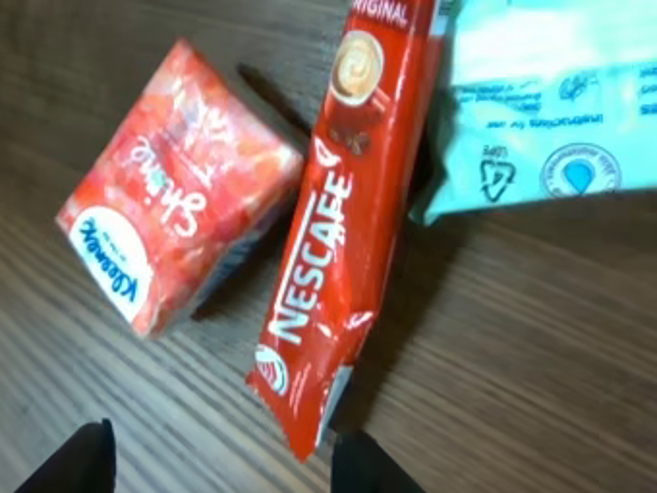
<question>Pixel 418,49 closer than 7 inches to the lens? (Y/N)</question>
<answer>Y</answer>
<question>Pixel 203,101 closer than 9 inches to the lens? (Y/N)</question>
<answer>Y</answer>
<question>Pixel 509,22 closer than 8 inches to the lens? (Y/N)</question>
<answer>Y</answer>
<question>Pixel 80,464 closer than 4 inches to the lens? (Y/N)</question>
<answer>Y</answer>
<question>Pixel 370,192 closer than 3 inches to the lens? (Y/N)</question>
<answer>N</answer>
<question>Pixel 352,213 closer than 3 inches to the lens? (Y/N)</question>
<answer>N</answer>
